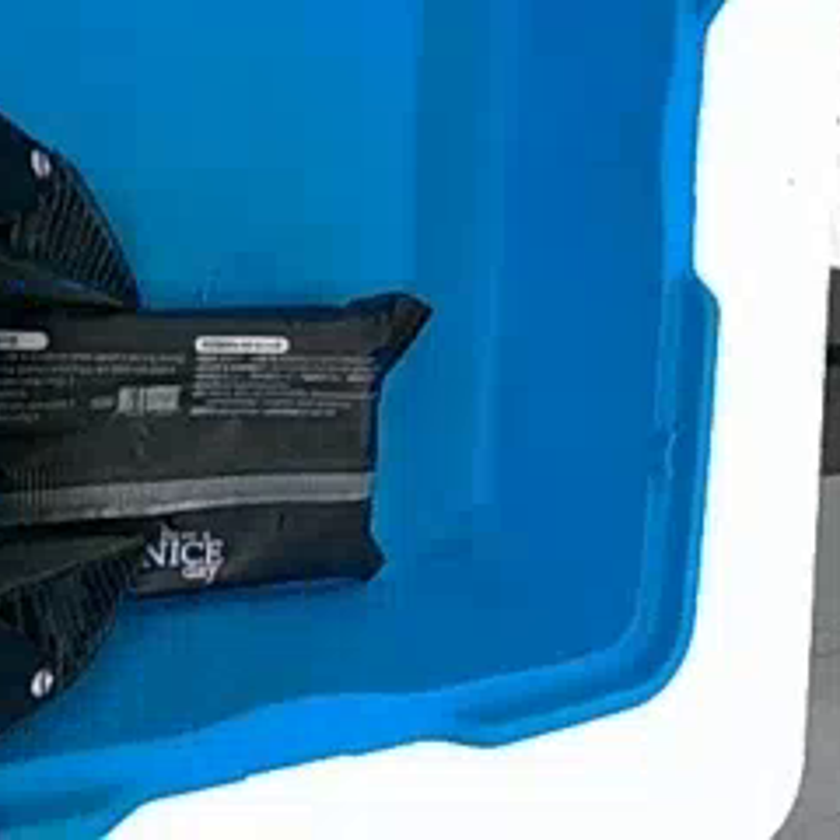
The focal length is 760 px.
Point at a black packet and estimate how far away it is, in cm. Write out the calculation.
Pixel: (169, 428)
Edges: (171, 593), (173, 313)
Size in the image = sqrt((173 - 171)**2 + (593 - 313)**2) = 280 px
Physical size ~ 6.9 cm
Distance from the camera = focal length * physical size / size in the image = 760 * 6.9 / 280 = 18.7 cm
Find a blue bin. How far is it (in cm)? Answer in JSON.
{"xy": [330, 148], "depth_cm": 23.3}
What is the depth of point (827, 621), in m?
1.684
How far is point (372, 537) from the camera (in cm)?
22.0
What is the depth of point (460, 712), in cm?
18.3
